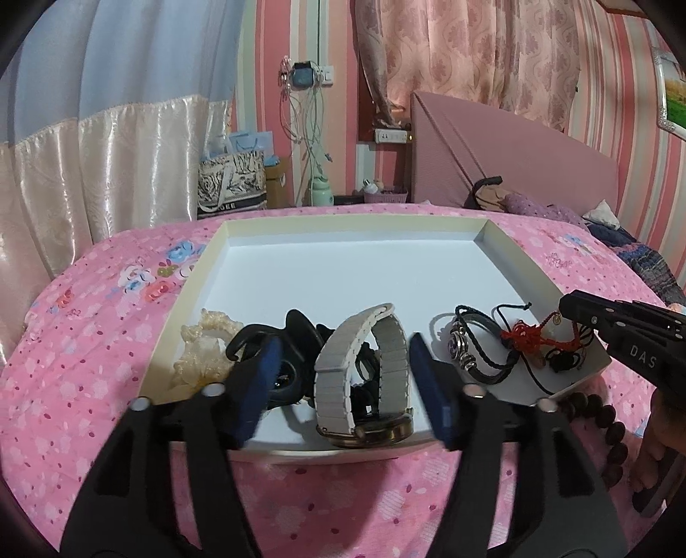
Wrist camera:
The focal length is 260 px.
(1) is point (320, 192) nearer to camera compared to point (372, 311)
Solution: no
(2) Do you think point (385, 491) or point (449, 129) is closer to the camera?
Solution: point (385, 491)
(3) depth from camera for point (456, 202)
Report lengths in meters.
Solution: 1.114 meters
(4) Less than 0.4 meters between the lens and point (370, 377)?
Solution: yes
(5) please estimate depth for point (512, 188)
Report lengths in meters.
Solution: 1.101 meters
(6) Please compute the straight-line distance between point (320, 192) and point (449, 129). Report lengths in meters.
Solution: 0.646 meters
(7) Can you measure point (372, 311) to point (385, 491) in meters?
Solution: 0.098 meters
